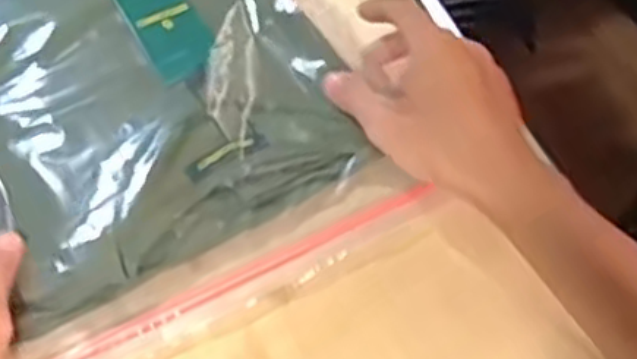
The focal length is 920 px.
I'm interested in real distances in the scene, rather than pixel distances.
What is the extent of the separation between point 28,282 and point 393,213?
0.689 feet

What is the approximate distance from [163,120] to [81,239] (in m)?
0.087

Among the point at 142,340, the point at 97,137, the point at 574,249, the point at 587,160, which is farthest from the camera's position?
the point at 587,160

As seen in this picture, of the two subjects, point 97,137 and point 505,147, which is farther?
point 97,137

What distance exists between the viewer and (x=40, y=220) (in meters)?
0.535

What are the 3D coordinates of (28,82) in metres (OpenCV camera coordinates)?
(-0.184, -0.061, 0.579)

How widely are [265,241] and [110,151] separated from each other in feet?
0.358

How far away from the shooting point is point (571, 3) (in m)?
1.916

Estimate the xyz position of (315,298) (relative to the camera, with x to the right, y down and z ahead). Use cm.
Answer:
(-0.2, 6.6, 52.1)

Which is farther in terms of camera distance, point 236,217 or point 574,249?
point 236,217

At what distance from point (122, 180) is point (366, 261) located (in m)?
0.150

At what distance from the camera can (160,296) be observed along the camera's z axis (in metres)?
0.518

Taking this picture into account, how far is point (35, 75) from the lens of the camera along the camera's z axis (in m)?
0.582

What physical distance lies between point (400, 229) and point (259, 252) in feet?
0.271

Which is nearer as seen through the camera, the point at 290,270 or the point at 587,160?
the point at 290,270

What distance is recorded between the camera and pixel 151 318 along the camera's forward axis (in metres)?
0.512

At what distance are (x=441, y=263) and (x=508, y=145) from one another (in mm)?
78

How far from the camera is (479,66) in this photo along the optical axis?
511 mm

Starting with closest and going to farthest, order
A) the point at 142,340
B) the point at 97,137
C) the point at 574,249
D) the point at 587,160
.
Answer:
1. the point at 574,249
2. the point at 142,340
3. the point at 97,137
4. the point at 587,160

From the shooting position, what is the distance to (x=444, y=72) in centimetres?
51.4

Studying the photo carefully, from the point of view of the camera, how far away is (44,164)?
555mm

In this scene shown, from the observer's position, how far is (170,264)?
0.524 metres

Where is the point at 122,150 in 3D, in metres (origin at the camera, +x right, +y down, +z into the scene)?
(-0.118, -0.018, 0.552)
